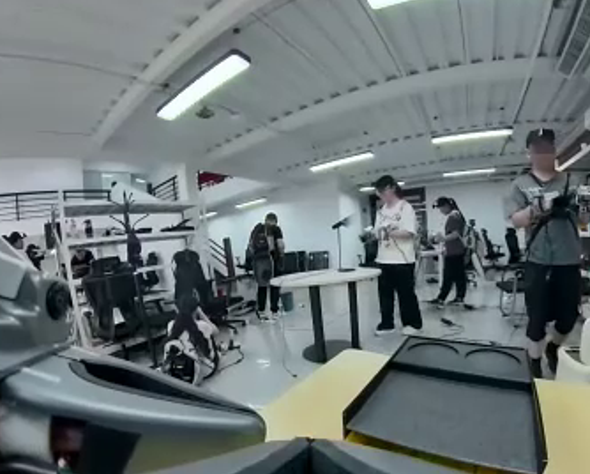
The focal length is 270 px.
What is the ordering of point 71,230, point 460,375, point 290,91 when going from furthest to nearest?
1. point 290,91
2. point 71,230
3. point 460,375

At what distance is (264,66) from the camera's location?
5337mm

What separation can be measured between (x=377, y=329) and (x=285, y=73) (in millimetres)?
5866

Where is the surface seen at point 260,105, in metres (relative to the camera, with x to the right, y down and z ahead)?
(-0.887, -3.405, 6.884)

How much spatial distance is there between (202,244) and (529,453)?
869.5 centimetres

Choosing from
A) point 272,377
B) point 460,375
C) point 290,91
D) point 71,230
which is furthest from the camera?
point 290,91

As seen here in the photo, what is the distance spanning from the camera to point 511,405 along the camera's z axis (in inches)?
15.08

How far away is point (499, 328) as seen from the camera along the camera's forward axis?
4.434 metres

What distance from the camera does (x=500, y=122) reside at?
24.576 feet

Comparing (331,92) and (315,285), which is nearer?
(315,285)

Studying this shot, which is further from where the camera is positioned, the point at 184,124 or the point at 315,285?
the point at 184,124

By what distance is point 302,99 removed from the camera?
22.441 ft

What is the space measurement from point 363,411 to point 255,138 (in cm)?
865.7

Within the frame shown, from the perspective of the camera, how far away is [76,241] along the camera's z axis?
5.042 meters

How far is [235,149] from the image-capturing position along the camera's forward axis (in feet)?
28.840

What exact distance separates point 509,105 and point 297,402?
941.6cm

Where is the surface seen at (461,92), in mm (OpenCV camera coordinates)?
(4186, -3995, 6197)

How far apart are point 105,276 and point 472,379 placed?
5651mm

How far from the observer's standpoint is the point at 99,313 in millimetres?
4486

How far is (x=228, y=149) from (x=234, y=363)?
6918mm

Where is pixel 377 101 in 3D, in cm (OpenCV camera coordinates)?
(191.5, -335.7, 632.1)

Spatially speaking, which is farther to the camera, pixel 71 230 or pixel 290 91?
pixel 290 91

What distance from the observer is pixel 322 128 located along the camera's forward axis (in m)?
8.306
